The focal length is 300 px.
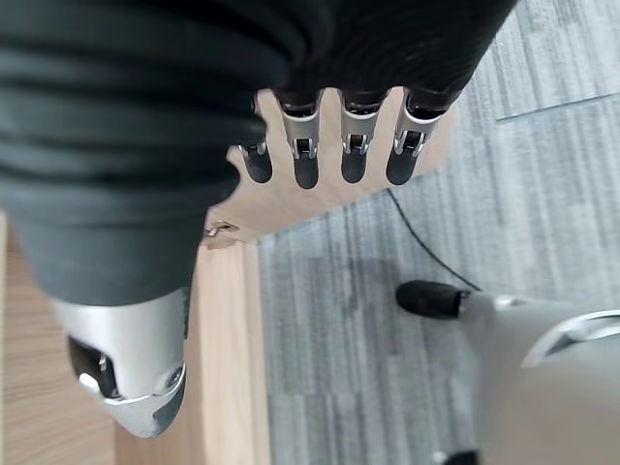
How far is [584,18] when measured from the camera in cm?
53.9

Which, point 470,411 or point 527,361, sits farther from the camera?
point 470,411

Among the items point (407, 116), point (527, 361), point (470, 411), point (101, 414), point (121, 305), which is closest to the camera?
point (121, 305)

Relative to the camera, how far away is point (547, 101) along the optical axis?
1.796 ft

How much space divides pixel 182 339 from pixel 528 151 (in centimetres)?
67.8

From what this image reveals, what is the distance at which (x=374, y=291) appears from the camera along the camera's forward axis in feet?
2.008

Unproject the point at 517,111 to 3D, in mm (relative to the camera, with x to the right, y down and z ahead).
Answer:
(412, -248, 562)

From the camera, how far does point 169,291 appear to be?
0.066m

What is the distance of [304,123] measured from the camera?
0.456 feet

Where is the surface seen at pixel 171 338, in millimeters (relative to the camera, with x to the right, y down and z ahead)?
(-31, 23, 78)

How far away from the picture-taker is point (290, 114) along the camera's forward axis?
13.3cm

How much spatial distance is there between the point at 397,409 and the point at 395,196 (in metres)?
0.410

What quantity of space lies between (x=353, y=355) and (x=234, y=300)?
26.1 centimetres

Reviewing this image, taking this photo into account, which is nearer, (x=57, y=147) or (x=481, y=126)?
(x=57, y=147)

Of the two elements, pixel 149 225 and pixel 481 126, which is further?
pixel 481 126

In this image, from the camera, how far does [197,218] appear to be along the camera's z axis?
0.201 feet

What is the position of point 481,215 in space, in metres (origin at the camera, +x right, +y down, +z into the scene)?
(0.346, -0.058, 0.565)

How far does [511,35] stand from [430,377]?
663 millimetres

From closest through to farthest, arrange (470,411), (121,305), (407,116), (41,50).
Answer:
(41,50) < (121,305) < (407,116) < (470,411)

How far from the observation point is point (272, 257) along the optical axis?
0.689 metres

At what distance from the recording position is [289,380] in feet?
2.127

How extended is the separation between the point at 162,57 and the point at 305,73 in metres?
0.042

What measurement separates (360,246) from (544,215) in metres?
0.320
